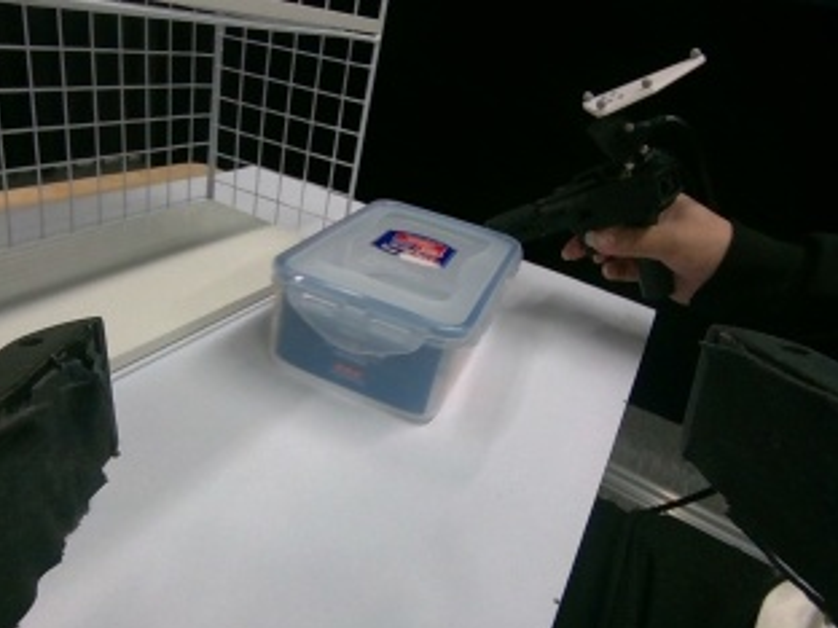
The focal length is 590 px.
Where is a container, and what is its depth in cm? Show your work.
Location: (393, 304)
Edges: (282, 252), (479, 336)
Apparent size = sqrt((479 - 282)^2 + (336 - 252)^2) = 214 px
Physical size: about 12.6 cm
Distance = focal length * physical size / apparent size = 590 * 12.6 / 214 = 34.7 cm
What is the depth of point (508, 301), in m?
0.518
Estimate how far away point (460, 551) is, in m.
0.261
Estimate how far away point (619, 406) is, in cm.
39.2
